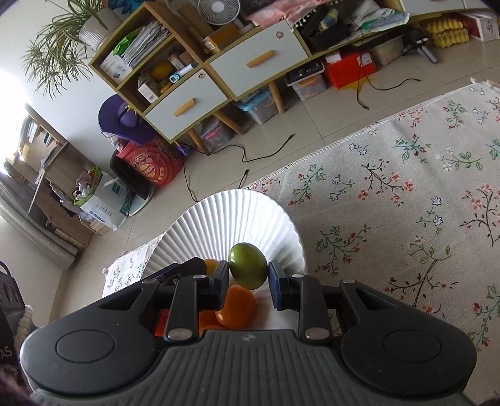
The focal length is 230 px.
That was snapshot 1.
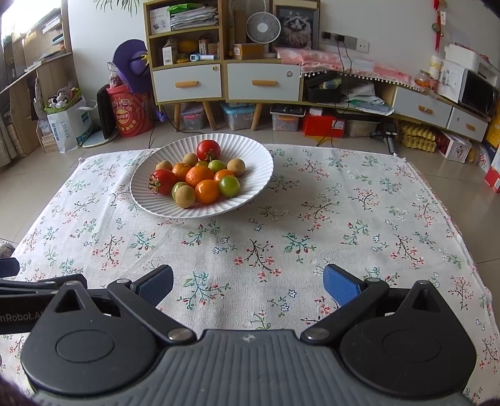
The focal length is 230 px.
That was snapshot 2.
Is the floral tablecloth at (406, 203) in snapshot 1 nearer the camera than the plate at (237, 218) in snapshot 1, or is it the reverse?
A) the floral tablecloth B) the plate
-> A) the floral tablecloth
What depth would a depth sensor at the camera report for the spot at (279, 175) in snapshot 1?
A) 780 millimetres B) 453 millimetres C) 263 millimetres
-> C) 263 millimetres
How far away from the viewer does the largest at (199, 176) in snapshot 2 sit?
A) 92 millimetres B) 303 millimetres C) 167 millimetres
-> B) 303 millimetres
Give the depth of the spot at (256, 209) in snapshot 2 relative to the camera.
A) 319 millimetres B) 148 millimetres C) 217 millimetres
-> A) 319 millimetres
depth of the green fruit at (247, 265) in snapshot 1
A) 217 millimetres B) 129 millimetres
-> B) 129 millimetres
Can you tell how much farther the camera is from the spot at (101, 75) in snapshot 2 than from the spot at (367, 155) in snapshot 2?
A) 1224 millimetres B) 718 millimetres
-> B) 718 millimetres
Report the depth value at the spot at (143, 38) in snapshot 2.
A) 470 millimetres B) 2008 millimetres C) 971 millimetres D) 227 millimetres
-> C) 971 millimetres
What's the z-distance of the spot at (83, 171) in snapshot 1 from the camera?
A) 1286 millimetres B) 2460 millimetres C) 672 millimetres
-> A) 1286 millimetres
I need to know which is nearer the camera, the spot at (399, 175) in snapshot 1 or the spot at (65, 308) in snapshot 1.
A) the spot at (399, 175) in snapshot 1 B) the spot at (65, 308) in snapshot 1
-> A) the spot at (399, 175) in snapshot 1
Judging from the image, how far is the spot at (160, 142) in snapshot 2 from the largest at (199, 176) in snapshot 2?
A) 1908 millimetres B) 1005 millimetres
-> B) 1005 millimetres
